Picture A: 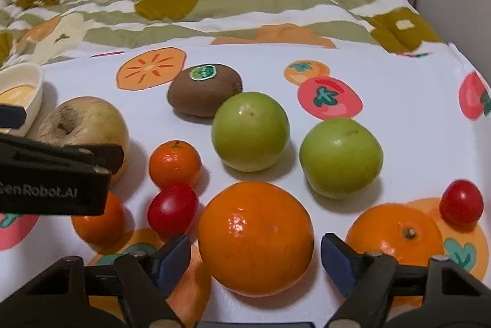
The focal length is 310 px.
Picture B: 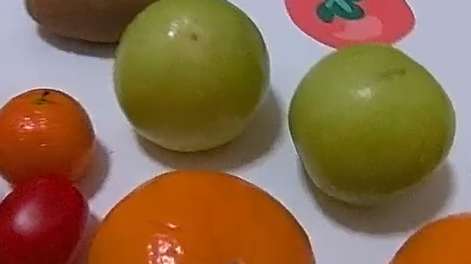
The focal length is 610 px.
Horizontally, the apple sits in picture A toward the right.
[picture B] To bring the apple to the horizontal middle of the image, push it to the left.
